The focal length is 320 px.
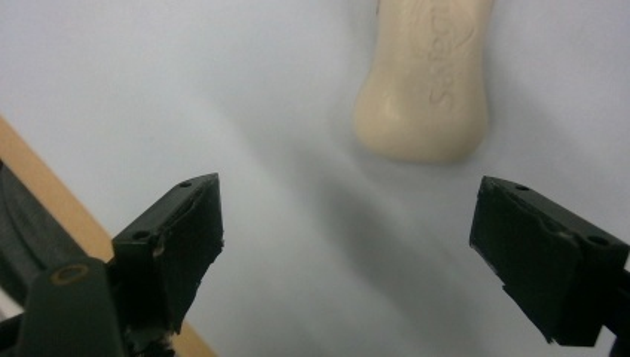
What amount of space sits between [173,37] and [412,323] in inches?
6.95

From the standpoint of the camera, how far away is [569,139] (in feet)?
0.454

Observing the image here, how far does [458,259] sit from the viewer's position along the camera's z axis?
0.147 meters

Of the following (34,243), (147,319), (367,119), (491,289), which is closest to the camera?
(147,319)

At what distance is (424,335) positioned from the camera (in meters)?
0.151

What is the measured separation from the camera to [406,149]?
12.0 cm

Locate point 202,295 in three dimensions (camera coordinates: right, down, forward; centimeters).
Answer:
(-5.6, 5.8, 16.1)

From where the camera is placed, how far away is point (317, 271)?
15.4 cm

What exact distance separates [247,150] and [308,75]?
0.045 meters

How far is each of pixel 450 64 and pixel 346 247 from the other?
8.8 centimetres

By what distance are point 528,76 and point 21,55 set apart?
0.796ft

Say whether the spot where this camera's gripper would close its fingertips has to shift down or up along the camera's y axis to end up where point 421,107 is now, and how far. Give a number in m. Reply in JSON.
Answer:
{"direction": "up", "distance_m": 0.031}

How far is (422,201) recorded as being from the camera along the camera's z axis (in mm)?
147

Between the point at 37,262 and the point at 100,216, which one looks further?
the point at 37,262

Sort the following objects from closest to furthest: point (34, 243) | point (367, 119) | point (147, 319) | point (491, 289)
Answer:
point (147, 319)
point (367, 119)
point (491, 289)
point (34, 243)

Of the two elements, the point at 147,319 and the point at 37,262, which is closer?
the point at 147,319

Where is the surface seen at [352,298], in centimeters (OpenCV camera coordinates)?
(1.8, 5.7, 15.3)

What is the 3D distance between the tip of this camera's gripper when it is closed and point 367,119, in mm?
33

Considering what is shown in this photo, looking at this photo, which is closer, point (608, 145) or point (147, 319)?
point (147, 319)

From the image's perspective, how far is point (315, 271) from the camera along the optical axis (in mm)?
154

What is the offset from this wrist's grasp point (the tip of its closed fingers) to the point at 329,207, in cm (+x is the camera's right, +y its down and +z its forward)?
(-0.2, 0.7, 3.9)

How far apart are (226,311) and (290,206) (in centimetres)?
6.3

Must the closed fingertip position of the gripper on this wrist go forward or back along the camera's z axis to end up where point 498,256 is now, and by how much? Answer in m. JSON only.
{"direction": "back", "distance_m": 0.027}

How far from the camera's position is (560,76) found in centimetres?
13.7

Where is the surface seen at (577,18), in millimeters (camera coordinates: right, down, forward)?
(111, -67, 135)

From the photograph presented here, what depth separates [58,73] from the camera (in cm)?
16.1

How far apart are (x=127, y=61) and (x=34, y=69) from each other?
50 mm
